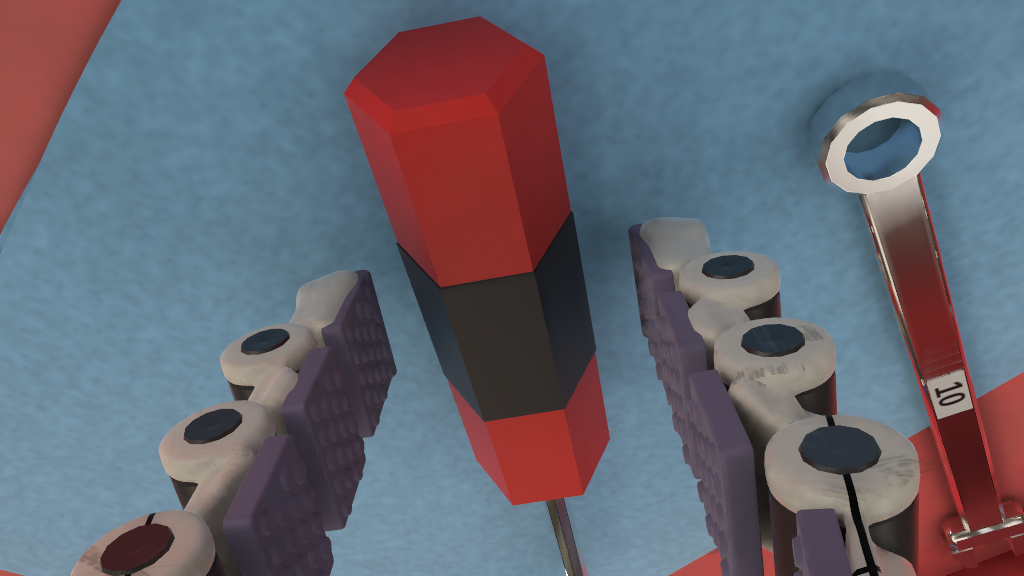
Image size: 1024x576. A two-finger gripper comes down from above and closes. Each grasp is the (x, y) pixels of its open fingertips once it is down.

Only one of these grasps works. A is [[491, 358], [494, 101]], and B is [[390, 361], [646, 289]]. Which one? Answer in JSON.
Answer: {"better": "B", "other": "too_narrow"}

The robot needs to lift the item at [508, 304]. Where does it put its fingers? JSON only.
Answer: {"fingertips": [[361, 295], [642, 246]]}

